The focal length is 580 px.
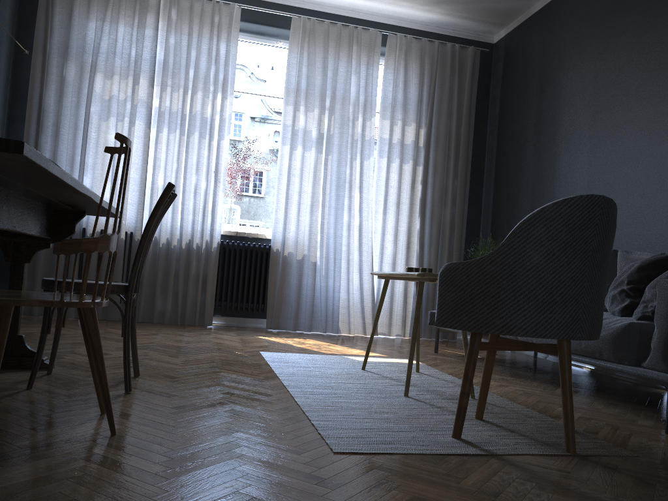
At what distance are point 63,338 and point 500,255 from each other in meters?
2.79

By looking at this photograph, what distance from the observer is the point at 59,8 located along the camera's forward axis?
466cm

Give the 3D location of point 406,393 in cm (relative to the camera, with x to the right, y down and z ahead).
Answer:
(31, 58, 251)

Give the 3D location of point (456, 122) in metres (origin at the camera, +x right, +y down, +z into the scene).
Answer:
(1.15, -1.28, 5.41)

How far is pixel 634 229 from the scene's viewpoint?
12.1 feet

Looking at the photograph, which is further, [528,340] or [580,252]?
[528,340]

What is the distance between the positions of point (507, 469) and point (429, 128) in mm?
4174

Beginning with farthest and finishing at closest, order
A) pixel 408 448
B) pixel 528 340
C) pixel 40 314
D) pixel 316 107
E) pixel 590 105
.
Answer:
pixel 316 107 → pixel 40 314 → pixel 590 105 → pixel 528 340 → pixel 408 448

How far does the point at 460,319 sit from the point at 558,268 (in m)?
0.34

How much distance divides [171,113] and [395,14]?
2.29 metres

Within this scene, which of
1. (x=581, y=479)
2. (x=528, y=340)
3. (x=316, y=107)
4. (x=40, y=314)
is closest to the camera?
(x=581, y=479)

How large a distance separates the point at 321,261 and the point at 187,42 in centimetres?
218

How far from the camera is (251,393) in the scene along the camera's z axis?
92.2 inches

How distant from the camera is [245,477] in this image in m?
1.37

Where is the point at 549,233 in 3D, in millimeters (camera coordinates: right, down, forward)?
(658, -81, 1766)

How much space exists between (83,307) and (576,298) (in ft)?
4.76

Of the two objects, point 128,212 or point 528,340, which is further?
point 128,212

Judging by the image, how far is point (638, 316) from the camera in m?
2.49

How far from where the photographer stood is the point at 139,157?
482cm

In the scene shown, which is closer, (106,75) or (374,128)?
(106,75)

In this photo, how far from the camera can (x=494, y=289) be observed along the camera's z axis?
1.81m

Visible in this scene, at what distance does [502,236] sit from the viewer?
5.28 m

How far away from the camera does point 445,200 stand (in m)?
5.41
